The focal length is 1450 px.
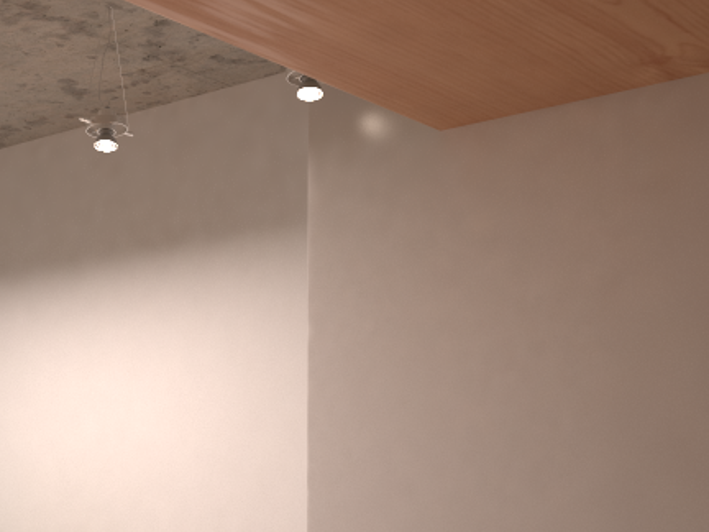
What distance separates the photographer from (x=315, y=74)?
3.52m

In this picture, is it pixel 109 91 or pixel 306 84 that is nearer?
pixel 306 84

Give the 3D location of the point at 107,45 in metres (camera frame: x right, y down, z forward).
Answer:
(-0.79, -0.70, 4.65)

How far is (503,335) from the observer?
3755 millimetres

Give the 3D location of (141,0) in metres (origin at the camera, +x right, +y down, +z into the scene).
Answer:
(-0.45, -0.55, 3.05)

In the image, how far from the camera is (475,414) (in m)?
3.77

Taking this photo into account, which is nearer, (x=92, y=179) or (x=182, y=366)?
(x=182, y=366)

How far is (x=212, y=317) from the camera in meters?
5.35

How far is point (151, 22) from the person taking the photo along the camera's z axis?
483 centimetres

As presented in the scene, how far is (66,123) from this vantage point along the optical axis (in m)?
5.92

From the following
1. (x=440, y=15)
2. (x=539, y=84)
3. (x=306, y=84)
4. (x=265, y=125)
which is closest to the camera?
(x=440, y=15)

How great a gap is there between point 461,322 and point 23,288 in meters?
2.76

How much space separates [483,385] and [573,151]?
634 millimetres

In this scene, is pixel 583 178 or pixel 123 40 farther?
pixel 123 40

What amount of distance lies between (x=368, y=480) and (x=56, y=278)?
94.7 inches

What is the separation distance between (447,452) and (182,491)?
1.78 meters

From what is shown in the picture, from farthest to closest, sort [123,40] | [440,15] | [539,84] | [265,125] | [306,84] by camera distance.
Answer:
[265,125] > [123,40] > [306,84] > [539,84] > [440,15]

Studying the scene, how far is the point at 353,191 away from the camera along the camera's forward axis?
13.5ft

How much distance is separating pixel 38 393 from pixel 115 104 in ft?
4.02

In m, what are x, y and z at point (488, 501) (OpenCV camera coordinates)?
(0.34, 0.60, 3.70)

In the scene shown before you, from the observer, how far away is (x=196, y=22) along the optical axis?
3.17 m

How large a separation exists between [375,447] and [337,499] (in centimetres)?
19

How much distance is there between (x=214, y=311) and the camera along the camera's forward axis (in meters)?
5.35
